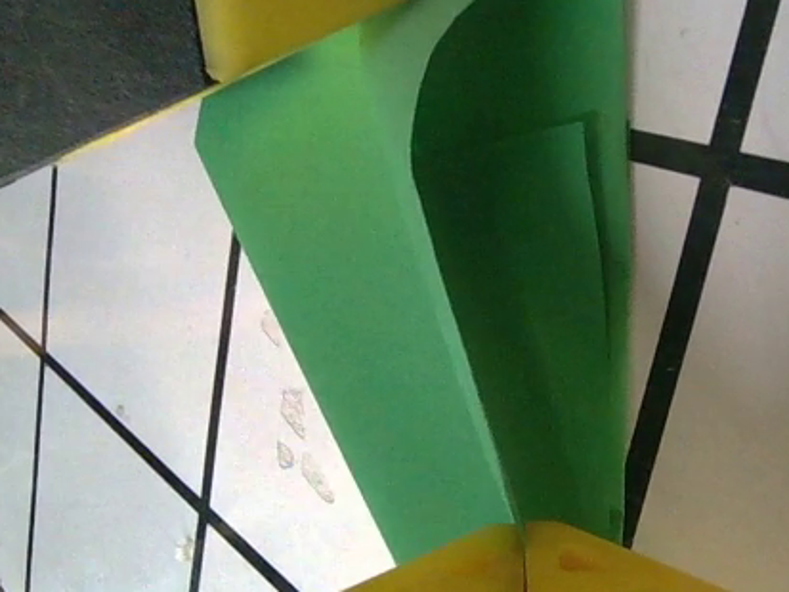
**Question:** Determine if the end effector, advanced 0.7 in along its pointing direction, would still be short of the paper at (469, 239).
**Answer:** Yes

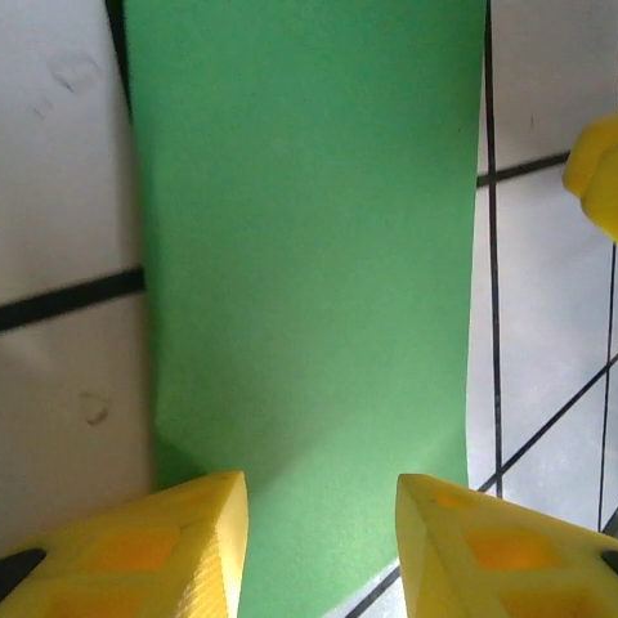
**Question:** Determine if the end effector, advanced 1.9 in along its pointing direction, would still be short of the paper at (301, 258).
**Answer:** No

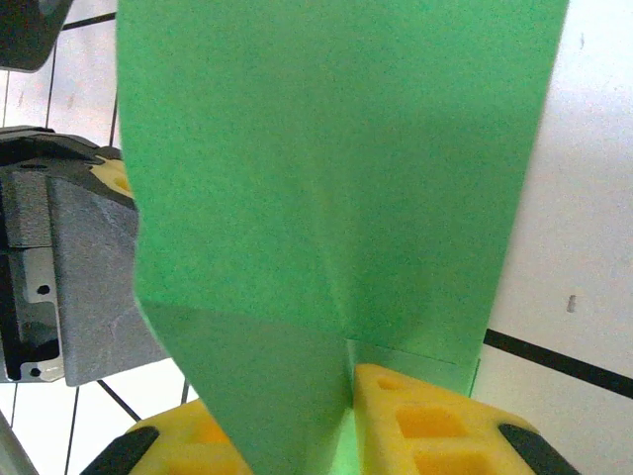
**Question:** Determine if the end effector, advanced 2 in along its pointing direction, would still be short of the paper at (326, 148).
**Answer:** No

